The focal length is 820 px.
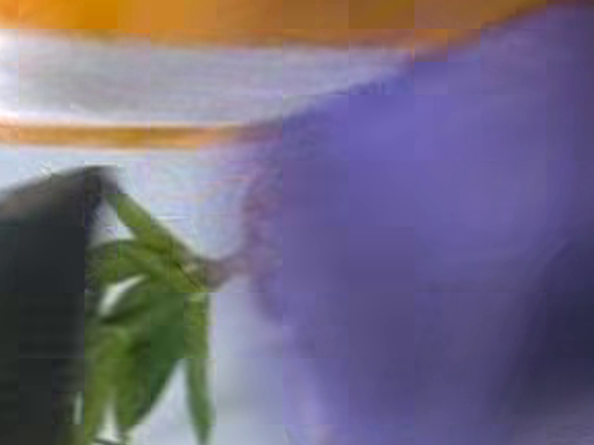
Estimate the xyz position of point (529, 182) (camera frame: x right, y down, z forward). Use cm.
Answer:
(1.9, -0.3, 6.8)

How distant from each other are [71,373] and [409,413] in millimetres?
35

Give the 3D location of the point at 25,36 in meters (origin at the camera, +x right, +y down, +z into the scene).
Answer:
(-0.024, -0.016, 0.069)

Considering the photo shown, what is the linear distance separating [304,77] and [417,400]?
0.032m

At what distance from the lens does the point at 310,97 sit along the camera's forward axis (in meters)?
0.079

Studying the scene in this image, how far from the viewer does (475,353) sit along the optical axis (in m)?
0.076

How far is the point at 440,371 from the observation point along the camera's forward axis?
78mm

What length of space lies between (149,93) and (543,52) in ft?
0.128

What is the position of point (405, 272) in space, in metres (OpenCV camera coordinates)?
(0.010, 0.005, 0.076)

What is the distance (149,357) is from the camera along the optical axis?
41.0cm

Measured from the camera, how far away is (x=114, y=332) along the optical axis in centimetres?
39.8

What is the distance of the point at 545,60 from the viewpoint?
0.065 metres

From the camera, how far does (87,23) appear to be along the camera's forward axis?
6.6cm

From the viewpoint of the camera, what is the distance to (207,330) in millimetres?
418

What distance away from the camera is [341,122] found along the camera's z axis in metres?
0.076
